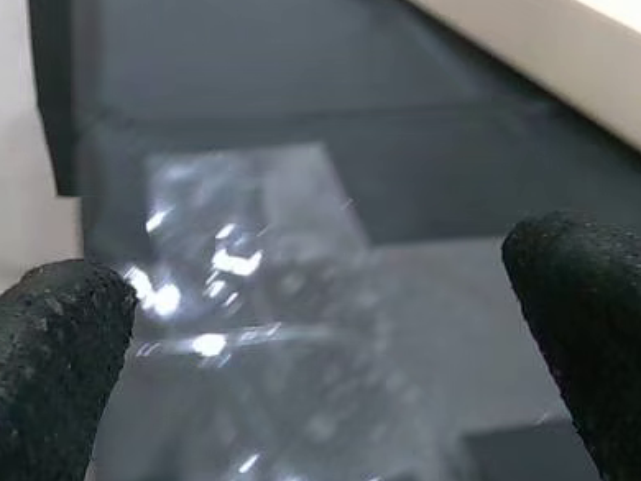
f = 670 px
Input: Compute the depth of point (301, 145) in camera coordinates. Report lengths in mm. Roughly is fine. Don't use digits.
Output: Two hundred forty millimetres
Input: How far do you reckon point (242, 430) is from point (9, 345), in mm? Roughly is fine. Don't use digits.
Output: Ninety-four millimetres
Input: Estimate the distance between the camera and point (461, 82). Report lengths in mm. Roughly is fine. Don't use digits.
Output: Two hundred eighty-three millimetres
Input: Find the depth of point (316, 204). Report lengths in mm. Roughly is fine. Don't use digits.
Output: Two hundred seventeen millimetres
Input: As seen in the photo, which lies farther from the camera: point (9, 345) or point (242, 430)?
Output: Point (242, 430)
Input: How far is point (461, 82) from point (620, 260), in mm? Roughly is fine. Don't use digits.
Output: Two hundred fourteen millimetres
Input: From where this photo was taken, how far away is point (620, 260), in mm? Roughly is fine. Don't use digits.
Output: Eighty-one millimetres
Input: How far is it from point (17, 419) over to point (316, 204), in mm? Roughly is fine. Don't use digits.
Output: One hundred fifty-six millimetres
